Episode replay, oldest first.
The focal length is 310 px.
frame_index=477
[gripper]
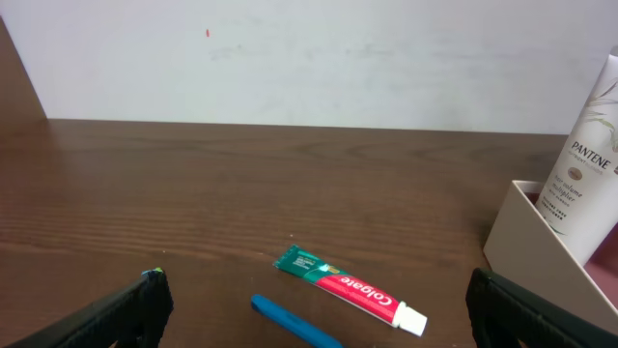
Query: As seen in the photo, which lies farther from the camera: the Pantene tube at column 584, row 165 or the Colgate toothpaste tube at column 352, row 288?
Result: Colgate toothpaste tube
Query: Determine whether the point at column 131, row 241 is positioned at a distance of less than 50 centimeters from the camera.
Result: Yep
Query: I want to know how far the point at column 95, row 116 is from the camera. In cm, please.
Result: 62.1
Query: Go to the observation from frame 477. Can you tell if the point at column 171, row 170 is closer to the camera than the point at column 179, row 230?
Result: Nope
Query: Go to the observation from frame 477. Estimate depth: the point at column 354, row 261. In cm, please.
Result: 32.4
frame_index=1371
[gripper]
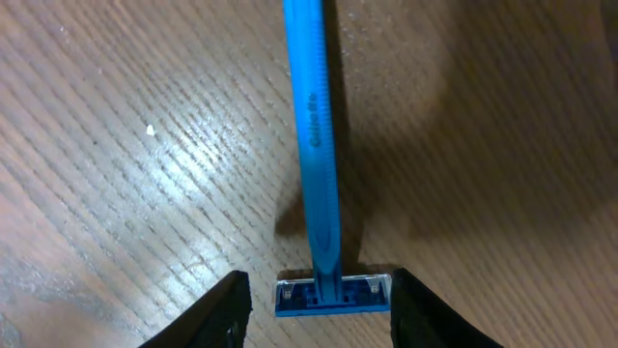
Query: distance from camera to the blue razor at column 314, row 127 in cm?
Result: 8.8
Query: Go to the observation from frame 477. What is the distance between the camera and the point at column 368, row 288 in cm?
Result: 27.2
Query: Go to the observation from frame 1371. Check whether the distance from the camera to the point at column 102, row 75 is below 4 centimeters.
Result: Nope
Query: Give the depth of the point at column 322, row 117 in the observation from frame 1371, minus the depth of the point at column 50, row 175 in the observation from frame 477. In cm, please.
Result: -36.4
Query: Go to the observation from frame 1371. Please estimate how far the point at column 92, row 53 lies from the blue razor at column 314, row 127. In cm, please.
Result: 7.6
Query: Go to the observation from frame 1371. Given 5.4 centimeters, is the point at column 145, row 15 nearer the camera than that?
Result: Nope
